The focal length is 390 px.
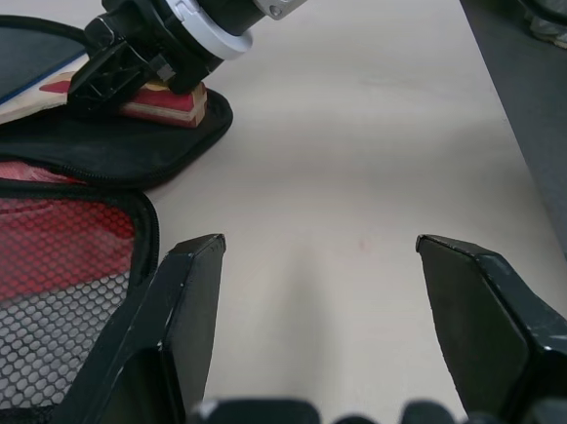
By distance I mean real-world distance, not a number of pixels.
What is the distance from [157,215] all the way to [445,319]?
0.161m

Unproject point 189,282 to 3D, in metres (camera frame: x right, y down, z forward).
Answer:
(-0.017, 0.013, 0.070)

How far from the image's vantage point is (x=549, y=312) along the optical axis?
6.3cm

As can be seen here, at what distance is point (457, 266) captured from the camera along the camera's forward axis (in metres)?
0.082

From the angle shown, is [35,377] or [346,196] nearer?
[35,377]

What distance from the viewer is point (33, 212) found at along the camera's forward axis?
0.620ft

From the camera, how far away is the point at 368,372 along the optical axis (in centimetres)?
15.5

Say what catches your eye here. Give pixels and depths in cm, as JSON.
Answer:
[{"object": "case", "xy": [96, 154], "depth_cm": 20.5}]

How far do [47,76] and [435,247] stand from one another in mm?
251

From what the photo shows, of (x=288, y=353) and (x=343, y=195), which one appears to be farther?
(x=343, y=195)

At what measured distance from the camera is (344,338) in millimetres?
164

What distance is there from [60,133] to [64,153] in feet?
0.072

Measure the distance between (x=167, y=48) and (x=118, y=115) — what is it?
0.057m

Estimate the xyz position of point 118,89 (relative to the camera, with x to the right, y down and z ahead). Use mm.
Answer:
(-86, -65, 203)

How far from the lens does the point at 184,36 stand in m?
0.187

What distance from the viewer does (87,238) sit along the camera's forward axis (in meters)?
0.183

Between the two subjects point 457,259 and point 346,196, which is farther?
point 346,196

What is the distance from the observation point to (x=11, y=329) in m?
0.151
